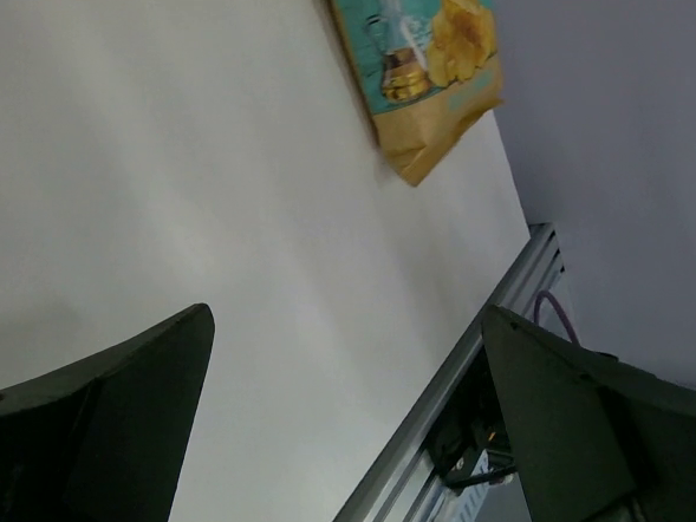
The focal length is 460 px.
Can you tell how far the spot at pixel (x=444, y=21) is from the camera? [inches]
13.7 inches
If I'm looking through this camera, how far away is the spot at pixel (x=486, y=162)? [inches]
20.4 inches
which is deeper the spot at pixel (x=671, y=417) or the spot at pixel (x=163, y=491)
the spot at pixel (x=163, y=491)
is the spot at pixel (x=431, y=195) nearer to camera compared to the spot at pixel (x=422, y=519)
no
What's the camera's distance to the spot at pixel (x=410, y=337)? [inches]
15.2 inches
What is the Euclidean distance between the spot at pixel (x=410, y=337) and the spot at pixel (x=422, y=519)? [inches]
5.8 inches
